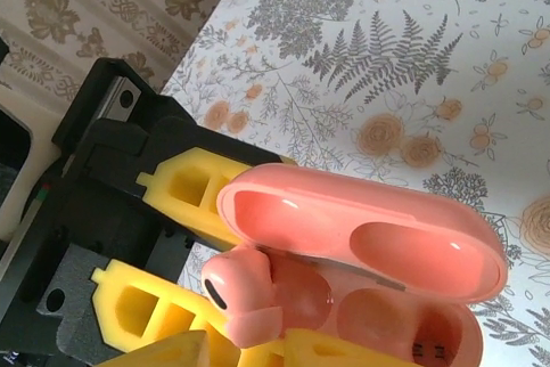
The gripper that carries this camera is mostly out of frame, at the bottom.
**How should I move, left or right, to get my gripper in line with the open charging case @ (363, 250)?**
right

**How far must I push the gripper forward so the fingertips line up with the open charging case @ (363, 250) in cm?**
About 0.9 cm.

